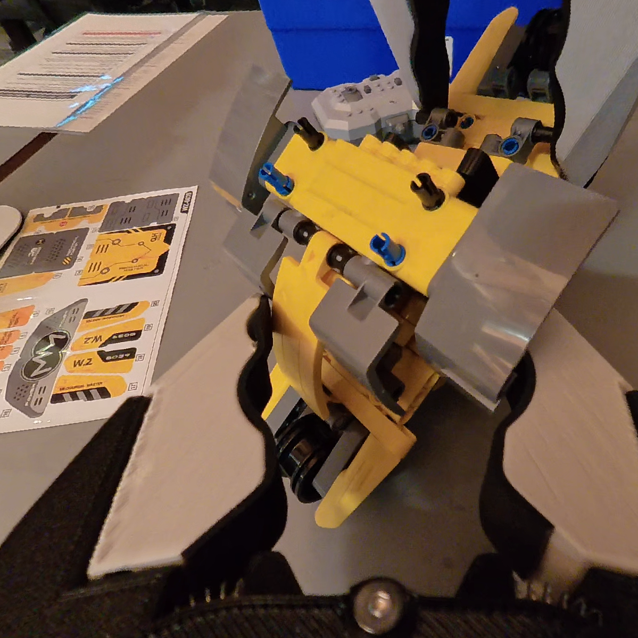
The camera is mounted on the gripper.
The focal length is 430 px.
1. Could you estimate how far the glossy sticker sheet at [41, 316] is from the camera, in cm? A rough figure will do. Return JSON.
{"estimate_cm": 29}
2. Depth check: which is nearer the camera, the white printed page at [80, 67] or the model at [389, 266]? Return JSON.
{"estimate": "model"}
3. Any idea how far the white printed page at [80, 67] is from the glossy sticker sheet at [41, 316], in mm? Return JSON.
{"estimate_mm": 390}
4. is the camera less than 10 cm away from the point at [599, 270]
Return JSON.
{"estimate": false}
